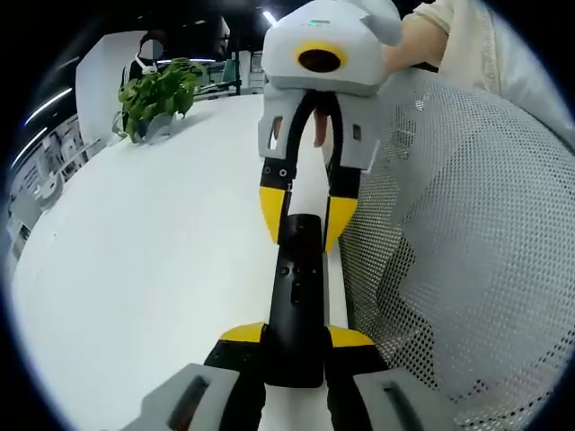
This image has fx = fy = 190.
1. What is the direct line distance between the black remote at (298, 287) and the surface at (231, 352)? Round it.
It comes to 7 centimeters.
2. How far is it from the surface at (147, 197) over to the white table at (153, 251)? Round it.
13 centimeters or so.
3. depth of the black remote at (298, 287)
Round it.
Roughly 14 centimeters from the viewpoint.
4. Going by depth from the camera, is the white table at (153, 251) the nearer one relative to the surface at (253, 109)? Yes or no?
Yes.
